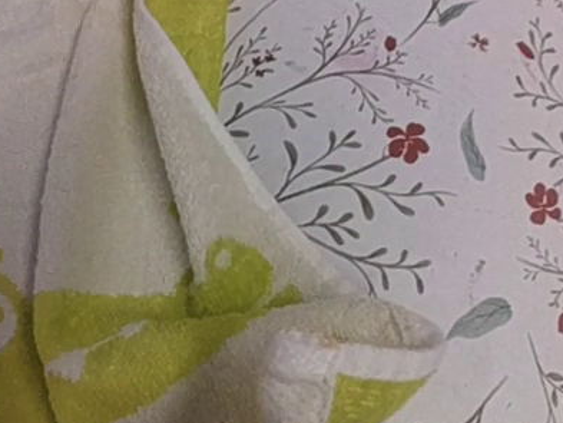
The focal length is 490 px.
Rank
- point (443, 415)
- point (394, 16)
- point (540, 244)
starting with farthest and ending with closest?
point (394, 16), point (540, 244), point (443, 415)

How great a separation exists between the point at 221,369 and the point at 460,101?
0.468 ft

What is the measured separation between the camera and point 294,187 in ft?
0.578

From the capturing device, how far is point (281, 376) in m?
0.118

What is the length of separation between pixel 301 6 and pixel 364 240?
108mm

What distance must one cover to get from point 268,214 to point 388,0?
0.396 feet

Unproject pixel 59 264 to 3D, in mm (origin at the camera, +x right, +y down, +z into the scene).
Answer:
(-78, 18, 158)

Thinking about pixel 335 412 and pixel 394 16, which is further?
pixel 394 16

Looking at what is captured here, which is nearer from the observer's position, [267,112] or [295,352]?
[295,352]

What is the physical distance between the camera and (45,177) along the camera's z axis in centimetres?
17.1

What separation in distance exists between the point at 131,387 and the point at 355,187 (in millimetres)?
105

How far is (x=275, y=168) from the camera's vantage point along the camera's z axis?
0.178 meters

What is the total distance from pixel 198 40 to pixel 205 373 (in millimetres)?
127

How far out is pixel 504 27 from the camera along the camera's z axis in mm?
210

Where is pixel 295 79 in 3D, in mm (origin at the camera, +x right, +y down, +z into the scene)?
(6, -53, 191)

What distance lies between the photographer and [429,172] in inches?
7.16

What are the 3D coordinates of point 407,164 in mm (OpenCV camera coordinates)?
(48, -18, 182)

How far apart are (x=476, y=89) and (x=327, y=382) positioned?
14.3cm

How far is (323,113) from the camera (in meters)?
0.187

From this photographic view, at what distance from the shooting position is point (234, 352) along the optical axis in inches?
5.62

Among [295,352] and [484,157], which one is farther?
[484,157]

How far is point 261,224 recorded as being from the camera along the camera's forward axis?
16.3 centimetres

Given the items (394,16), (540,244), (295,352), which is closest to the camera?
(295,352)
